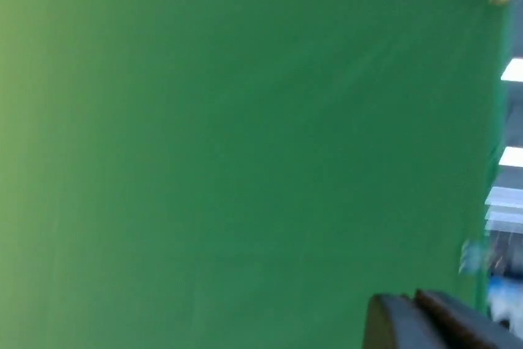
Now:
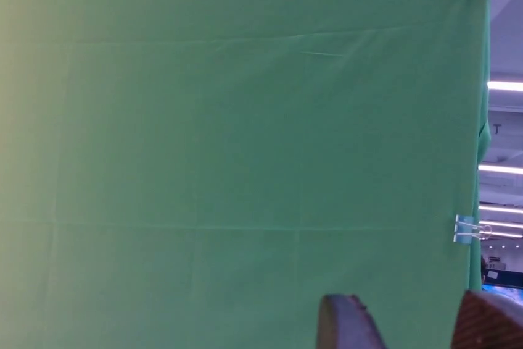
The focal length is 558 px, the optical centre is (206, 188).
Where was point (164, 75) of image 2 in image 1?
[165, 93]
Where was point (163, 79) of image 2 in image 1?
[164, 96]
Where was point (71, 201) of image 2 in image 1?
[71, 221]
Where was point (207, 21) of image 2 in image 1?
[209, 36]
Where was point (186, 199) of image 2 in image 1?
[188, 221]
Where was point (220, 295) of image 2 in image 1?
[223, 320]
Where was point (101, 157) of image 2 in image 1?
[101, 177]
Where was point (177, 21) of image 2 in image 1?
[178, 37]
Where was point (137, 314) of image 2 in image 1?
[139, 338]
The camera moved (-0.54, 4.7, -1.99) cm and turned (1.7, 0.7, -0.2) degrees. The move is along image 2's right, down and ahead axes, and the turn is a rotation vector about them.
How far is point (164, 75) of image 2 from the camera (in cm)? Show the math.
Same point in image 1: (165, 93)
Lens distortion: small
Corrected for the turn = (165, 93) rotated by (-1.7, -0.7, 0.2) degrees = (159, 110)
Shift in y = 110 - 75 = 35 px
Pixels from centre = 110 - 188 = -78 px
Depth = (focal length * move down - pixels from centre * move ahead) / shift = (558 * 4.7 - (-78) * (-1.99)) / 35 = (2622.6 - 155.22) / 35 = 2467.38 / 35 = 70.5 cm
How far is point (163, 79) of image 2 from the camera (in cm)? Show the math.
Same point in image 1: (164, 96)
Lens distortion: small
Corrected for the turn = (164, 96) rotated by (-1.7, -0.7, 0.2) degrees = (158, 113)
Shift in y = 113 - 79 = 34 px
Pixels from centre = 113 - 188 = -75 px
Depth = (focal length * move down - pixels from centre * move ahead) / shift = (558 * 4.7 - (-75) * (-1.99)) / 34 = (2622.6 - 149.25) / 34 = 2473.35 / 34 = 72.7 cm
